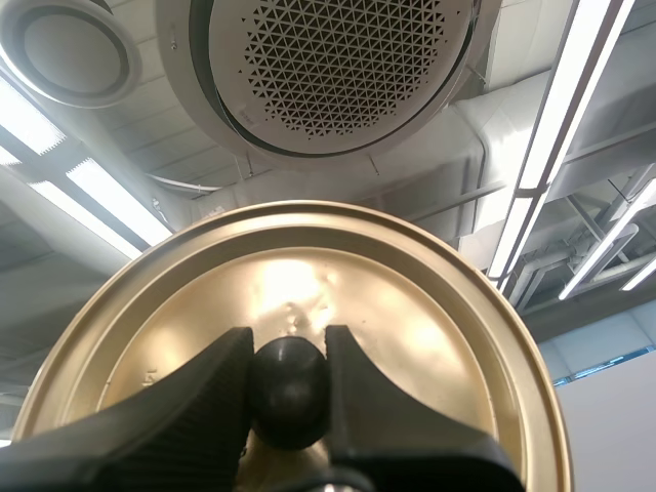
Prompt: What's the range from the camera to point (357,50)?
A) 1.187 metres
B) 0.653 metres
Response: A

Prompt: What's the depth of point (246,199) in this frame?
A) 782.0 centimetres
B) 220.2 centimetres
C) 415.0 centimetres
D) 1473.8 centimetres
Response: B

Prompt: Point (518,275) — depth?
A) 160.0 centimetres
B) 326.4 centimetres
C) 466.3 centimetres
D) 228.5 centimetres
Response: C

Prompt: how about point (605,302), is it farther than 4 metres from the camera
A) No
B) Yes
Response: B

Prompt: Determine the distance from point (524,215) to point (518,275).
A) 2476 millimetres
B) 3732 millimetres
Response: A

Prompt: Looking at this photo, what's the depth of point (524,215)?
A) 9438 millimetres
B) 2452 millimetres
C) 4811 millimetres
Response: B

